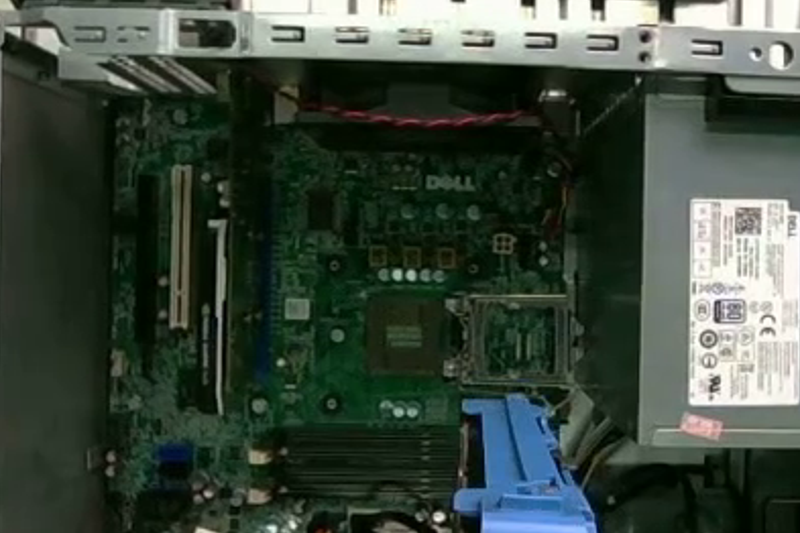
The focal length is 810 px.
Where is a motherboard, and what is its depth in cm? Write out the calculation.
Pixel: (328, 281)
Edges: (113, 318), (569, 326)
Apparent size = √((569 - 113)² + (326 - 318)²) = 456 px
True size ≈ 24.5 cm
Depth = focal length · true size / apparent size = 810 · 24.5 / 456 = 43.5 cm
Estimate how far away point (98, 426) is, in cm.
42.4
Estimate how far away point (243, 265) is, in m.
0.38
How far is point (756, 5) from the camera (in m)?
0.46
